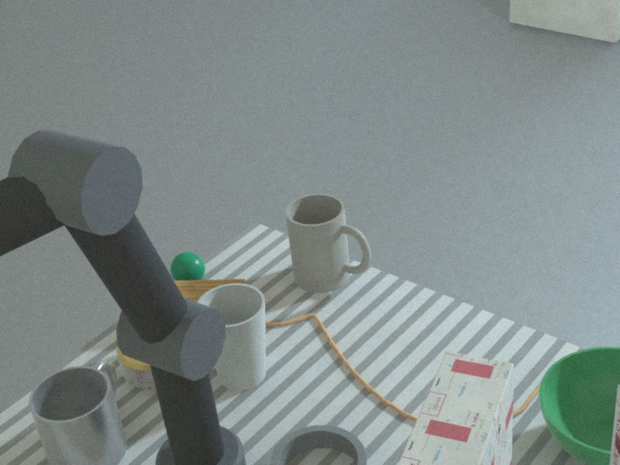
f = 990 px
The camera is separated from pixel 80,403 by one thousand twenty-three millimetres.
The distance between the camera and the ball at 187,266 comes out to one thousand two hundred three millimetres.
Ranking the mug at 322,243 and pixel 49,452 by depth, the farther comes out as the mug at 322,243.
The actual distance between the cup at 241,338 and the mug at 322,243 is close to one hundred eighty-eight millimetres.
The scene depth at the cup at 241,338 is one thousand fifteen millimetres.
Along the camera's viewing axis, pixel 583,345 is two thousand one hundred twenty-five millimetres out.
